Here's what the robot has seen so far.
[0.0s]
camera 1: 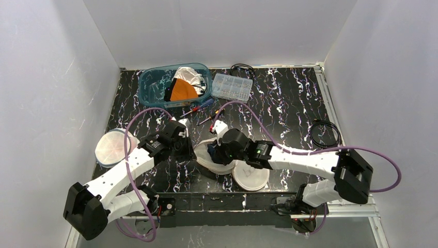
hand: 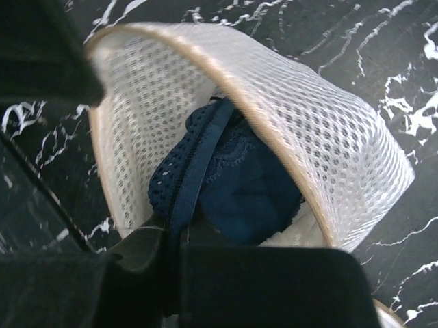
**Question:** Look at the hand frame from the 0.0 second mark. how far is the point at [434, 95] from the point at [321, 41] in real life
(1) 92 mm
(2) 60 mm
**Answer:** (1)

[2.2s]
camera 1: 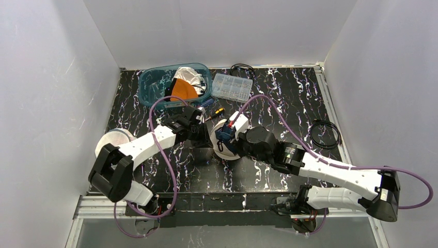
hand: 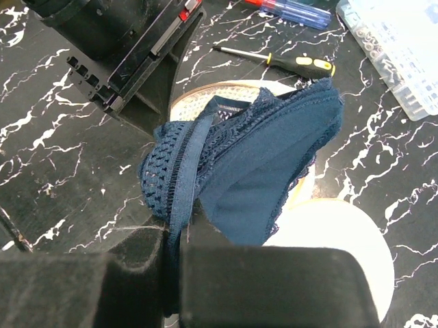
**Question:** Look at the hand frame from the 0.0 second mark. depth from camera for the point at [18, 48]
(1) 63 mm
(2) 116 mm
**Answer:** (2)

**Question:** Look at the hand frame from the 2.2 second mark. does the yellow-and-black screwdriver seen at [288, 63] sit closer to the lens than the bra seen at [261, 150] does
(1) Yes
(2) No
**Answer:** (2)

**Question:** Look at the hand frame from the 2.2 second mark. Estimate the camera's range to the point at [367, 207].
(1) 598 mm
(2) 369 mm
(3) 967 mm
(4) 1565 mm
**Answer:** (2)

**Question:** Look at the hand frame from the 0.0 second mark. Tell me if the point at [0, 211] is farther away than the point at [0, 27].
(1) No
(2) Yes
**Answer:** (2)

